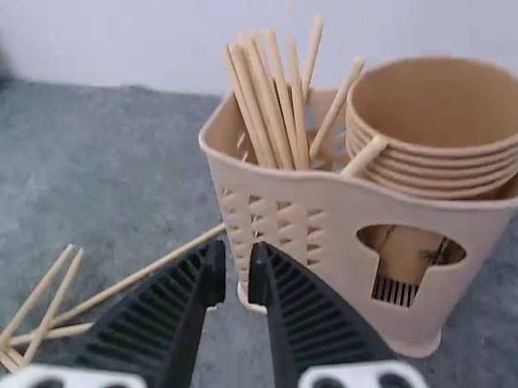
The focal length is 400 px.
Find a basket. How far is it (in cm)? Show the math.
Pixel: (322, 217)
Edge pixels: (216, 194), (484, 259)
Size in pixels = sqrt((484 - 216)^2 + (259 - 194)^2) = 276 px
Actual size: about 13.7 cm
Depth = focal length * actual size / size in pixels = 400 * 13.7 / 276 = 19.9 cm
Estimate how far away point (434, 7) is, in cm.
39.4
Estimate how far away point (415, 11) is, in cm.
40.1
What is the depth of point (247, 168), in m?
0.197
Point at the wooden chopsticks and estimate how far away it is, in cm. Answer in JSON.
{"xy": [263, 109], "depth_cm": 24.0}
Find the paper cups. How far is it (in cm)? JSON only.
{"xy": [443, 109], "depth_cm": 20.7}
